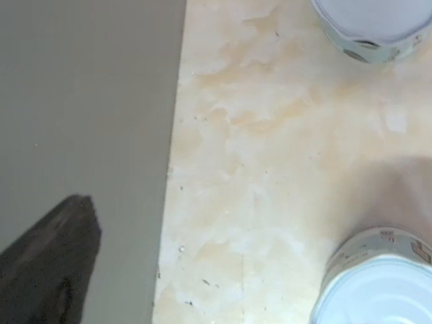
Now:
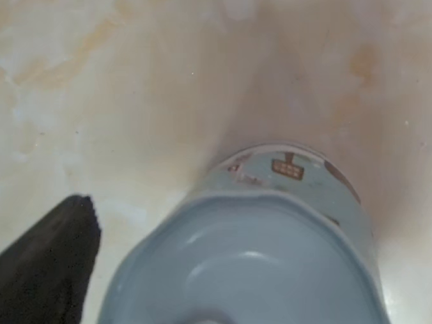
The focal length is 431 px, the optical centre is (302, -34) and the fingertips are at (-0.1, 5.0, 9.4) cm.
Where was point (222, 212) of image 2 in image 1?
[397, 268]
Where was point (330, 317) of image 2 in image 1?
out of view
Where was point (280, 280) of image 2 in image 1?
[426, 321]
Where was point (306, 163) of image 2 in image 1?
[430, 253]
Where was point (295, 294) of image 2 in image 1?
out of view
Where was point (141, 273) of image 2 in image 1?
[338, 291]
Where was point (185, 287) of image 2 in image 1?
[366, 306]
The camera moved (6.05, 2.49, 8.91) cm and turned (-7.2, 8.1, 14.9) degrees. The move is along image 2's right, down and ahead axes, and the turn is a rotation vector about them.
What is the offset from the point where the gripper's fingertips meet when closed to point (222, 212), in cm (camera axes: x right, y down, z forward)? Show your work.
Match in image 1: (397, 268)
Lens distortion: small
Corrected for the turn = (397, 268) rotated by (7.2, -8.1, -14.9) degrees = (391, 164)
Parallax in x = 391 - 222 = 169 px
Pixels from centre = 391 - 302 = 89 px
Depth = (focal length * move right - pixels from centre * move ahead) / parallax = (431 * 6.05 - 89 * 8.91) / 169 = (2607.55 - 792.99) / 169 = 1814.56 / 169 = 10.7 cm
Right of the camera: about -2.0 cm
Down from the camera: about 5.7 cm
From the fingertips = (right, down, depth) - fingertips = (-2.0, 5.7, 10.7) - (-0.1, 5.0, 9.4) = (-1.9, 0.7, 1.3) cm
Is that point where the fingertips would close? maybe
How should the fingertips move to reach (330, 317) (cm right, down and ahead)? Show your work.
Match in image 1: out of view, so can't triangulate
Depth: about 10.4 cm
Right of the camera: about 0.7 cm
Down from the camera: about 8.0 cm
From the fingertips = (right, down, depth) - fingertips = (0.7, 8.0, 10.4) - (-0.1, 5.0, 9.4) = (0.8, 3.0, 1.0) cm
Is that point where the fingertips would close? no
